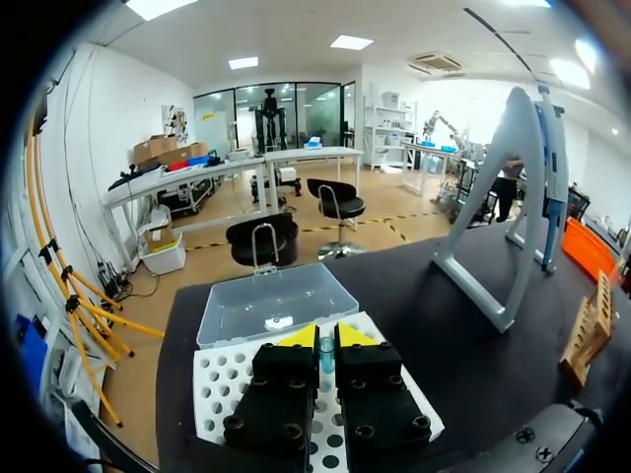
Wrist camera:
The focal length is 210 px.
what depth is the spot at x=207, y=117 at 395.7 cm
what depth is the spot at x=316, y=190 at 123.3 cm
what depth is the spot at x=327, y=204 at 127.7 cm
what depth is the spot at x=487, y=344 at 16.6 cm
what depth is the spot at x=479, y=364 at 14.9 cm
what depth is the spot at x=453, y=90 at 346.4 cm
